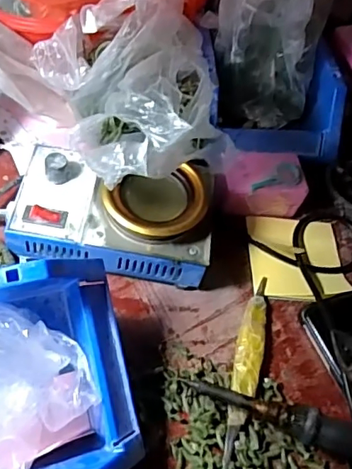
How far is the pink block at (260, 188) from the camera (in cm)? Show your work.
Opposite edges: (225, 184), (307, 184)
Physical span ≈ 7.1 cm
Span in the image = 307 - 225 = 82 px
Focal length ≈ 520 px
Depth = focal length × physical span / span in the image = 520 × 7.1 / 82 = 45.0 cm
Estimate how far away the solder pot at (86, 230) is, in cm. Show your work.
Opposite edges: (7, 208), (210, 246)
Physical span ≈ 16.3 cm
Span in the image = √((210 - 7)² + (246 - 208)²) = 207 px
Depth = focal length × physical span / span in the image = 520 × 16.3 / 207 = 40.9 cm
